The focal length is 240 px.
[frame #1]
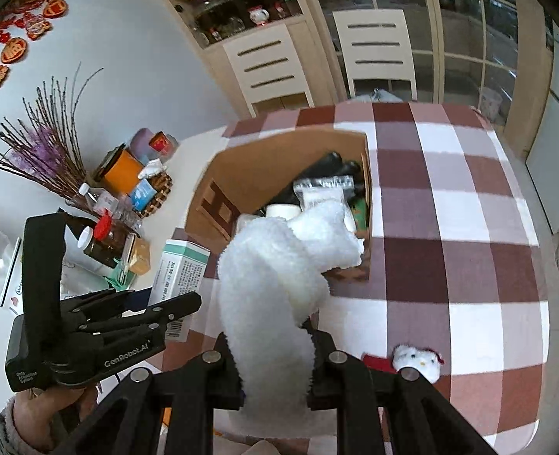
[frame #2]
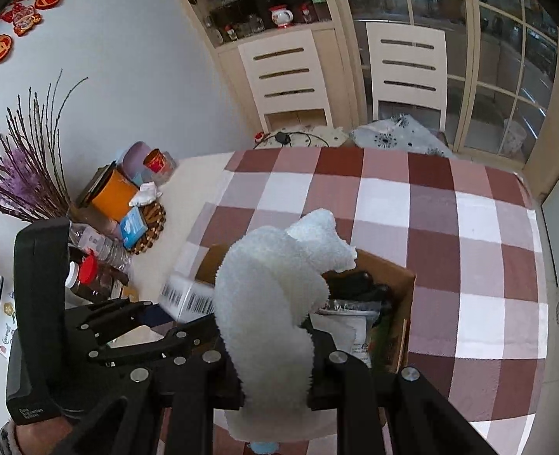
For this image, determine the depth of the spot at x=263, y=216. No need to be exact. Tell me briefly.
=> 16 inches, roughly.
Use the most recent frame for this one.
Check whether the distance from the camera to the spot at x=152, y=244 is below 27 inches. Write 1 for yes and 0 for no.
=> 1
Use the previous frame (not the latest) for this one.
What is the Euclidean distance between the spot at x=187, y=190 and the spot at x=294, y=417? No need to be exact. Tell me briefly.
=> roughly 20 inches
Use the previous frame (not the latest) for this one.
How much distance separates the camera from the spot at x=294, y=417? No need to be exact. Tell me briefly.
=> 3 inches.
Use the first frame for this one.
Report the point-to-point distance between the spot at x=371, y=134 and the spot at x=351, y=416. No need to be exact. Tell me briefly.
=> That's roughly 19 inches.
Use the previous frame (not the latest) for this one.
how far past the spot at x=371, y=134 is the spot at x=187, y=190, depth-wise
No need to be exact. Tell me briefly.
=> That's about 3 inches.
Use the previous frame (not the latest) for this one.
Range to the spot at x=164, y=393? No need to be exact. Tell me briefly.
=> Roughly 2 inches.
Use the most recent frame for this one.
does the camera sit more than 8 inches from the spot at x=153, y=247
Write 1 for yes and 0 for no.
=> 1
